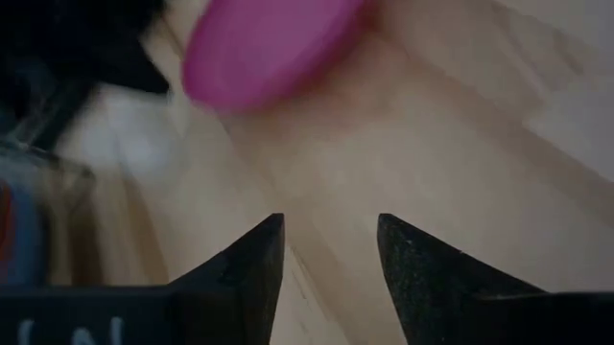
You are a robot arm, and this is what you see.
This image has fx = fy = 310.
Using depth, how far is pixel (419, 109) from pixel (546, 163)? Round it. Say it as you would aloud. seven centimetres
Using depth, how far is pixel (551, 227) from pixel (523, 213)? Round it. Say it as you would aloud. one centimetre
Using depth, how far is pixel (557, 264) from pixel (563, 99)? Round it. Say it as you would aloud. eight centimetres
Need depth of pixel (419, 109) from the camera. Round it. Say it as you would aloud. eighteen centimetres
